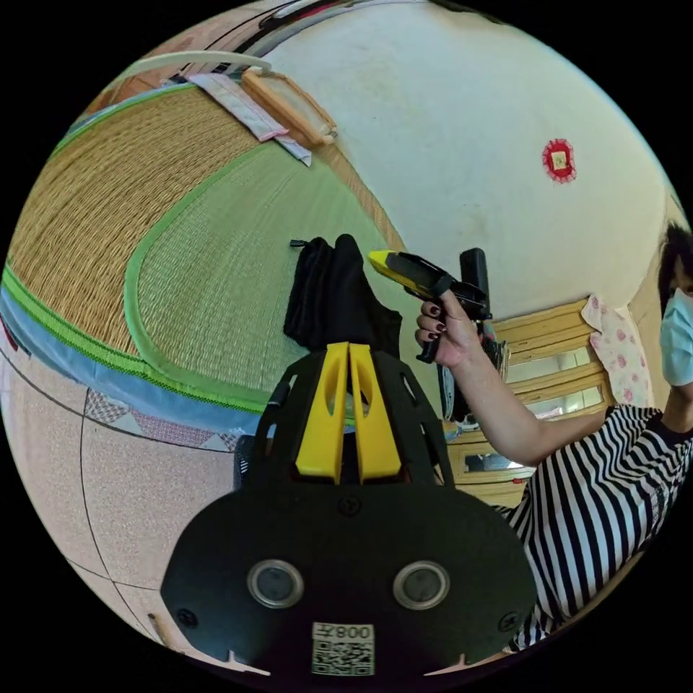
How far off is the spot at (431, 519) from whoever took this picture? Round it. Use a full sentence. The distance between the lens and the spot at (431, 519) is 0.04 meters.
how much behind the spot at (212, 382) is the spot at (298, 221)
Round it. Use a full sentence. The spot at (298, 221) is more remote from the camera than the spot at (212, 382) by 0.18 meters.
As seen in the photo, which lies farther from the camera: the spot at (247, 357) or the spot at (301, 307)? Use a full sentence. Of the spot at (247, 357) and the spot at (301, 307), the one farther from the camera is the spot at (301, 307).
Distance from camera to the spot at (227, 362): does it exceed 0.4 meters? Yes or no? no
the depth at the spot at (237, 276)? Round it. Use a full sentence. The depth of the spot at (237, 276) is 0.25 meters.
